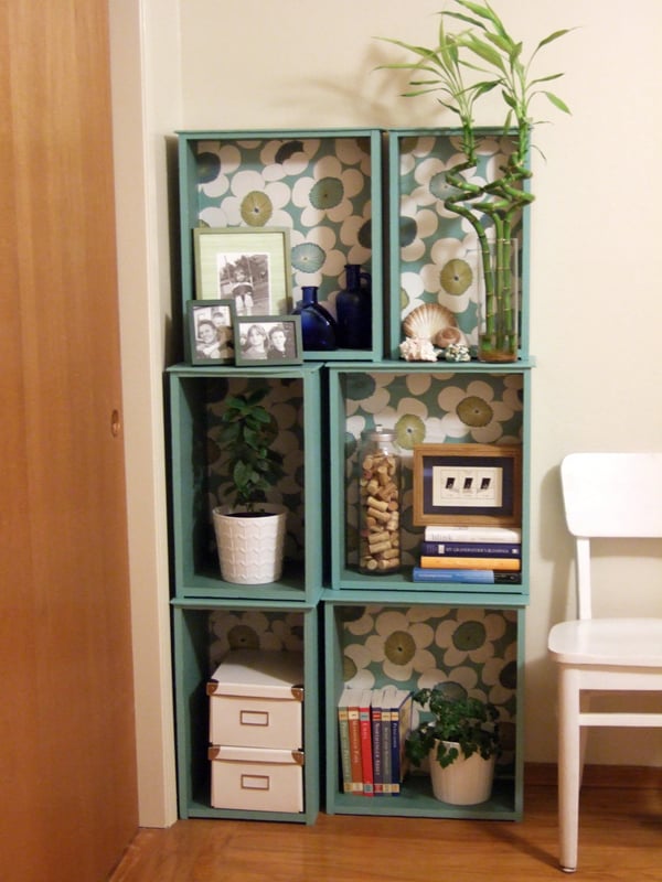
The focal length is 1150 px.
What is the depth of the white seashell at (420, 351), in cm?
277.1
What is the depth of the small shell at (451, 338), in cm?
282.2
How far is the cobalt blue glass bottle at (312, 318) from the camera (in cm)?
283.2
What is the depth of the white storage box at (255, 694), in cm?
283.2
